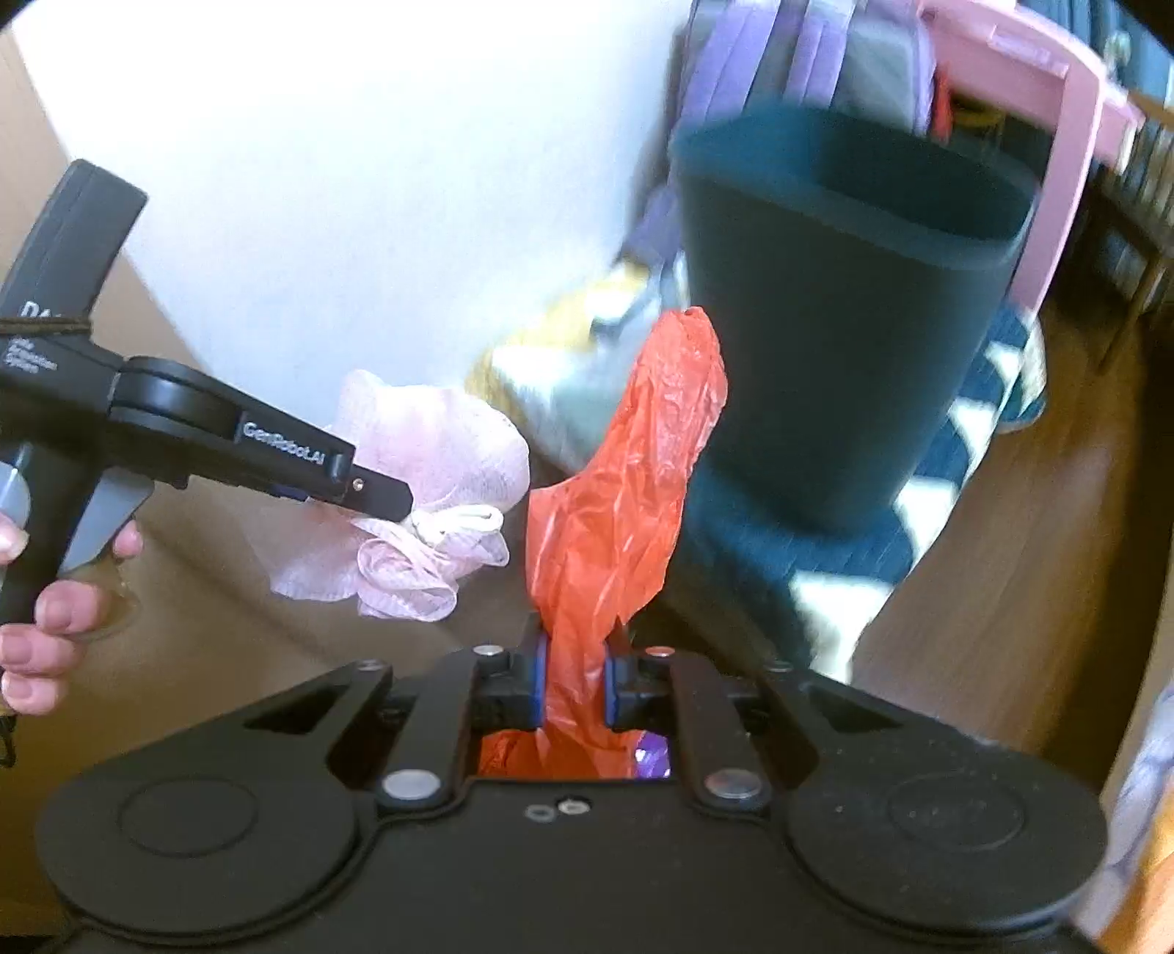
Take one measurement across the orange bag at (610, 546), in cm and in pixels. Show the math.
True size: about 3.7 cm
Opposite edges: (526, 526), (669, 560)
Apparent size = sqrt((669 - 526)^2 + (560 - 526)^2) = 147 px
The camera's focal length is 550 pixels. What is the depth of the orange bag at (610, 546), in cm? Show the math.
Distance = focal length * true size / apparent size = 550 * 3.7 / 147 = 13.8 cm
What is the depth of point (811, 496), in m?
0.39
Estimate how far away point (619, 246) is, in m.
0.67
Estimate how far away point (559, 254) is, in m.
0.62
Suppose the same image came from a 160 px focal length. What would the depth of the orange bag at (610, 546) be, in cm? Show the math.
Distance = focal length * true size / apparent size = 160 * 3.7 / 147 = 4.0 cm
